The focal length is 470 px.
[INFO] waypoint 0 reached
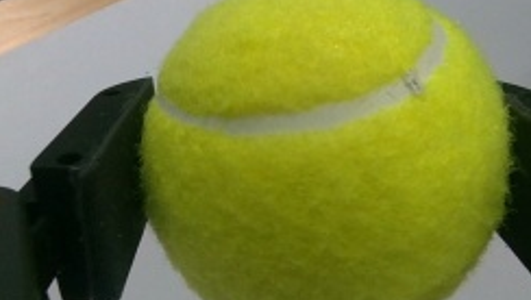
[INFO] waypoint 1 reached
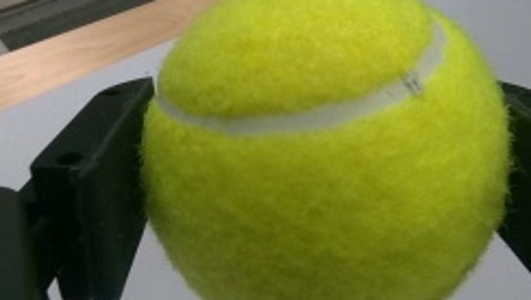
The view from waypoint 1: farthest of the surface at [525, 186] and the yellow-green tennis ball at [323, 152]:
surface at [525, 186]
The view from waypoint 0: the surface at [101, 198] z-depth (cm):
8.0
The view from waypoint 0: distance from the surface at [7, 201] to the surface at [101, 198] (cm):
1.4
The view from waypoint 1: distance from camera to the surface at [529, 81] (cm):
42.6
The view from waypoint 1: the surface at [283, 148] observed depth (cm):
7.1
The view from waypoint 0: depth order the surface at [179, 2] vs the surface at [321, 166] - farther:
surface at [179, 2]
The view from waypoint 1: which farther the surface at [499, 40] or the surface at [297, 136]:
surface at [499, 40]
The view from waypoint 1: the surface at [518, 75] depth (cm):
43.2
